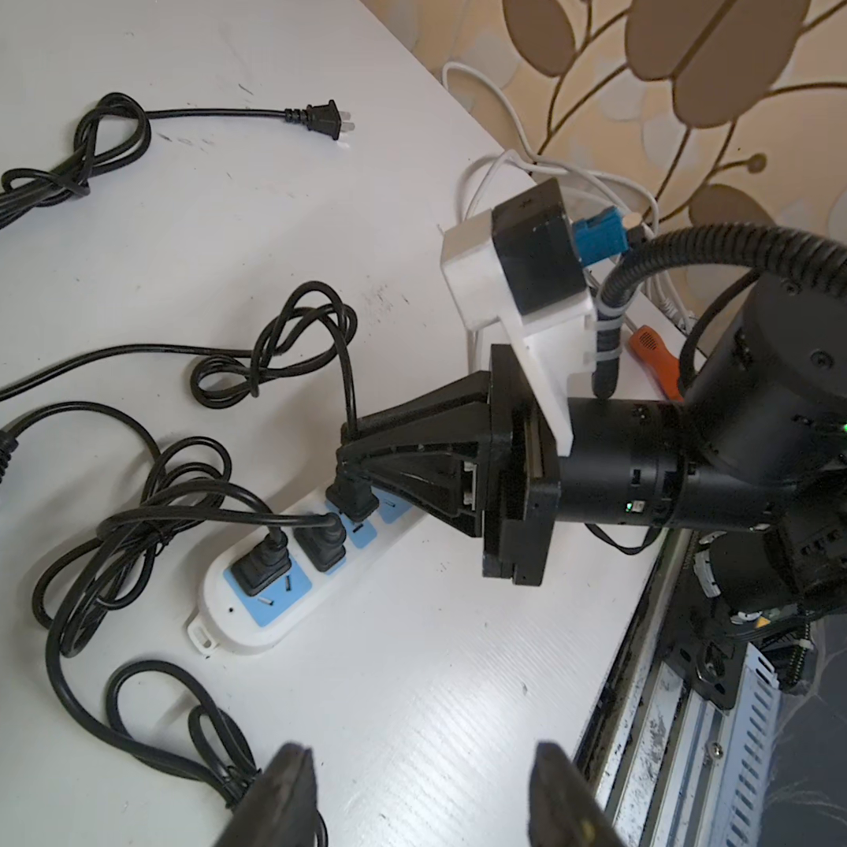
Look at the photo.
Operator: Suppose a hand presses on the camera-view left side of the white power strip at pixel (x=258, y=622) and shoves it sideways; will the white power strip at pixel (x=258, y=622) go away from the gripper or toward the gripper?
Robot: toward the gripper
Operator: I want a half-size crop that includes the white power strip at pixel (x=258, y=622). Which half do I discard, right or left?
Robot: right
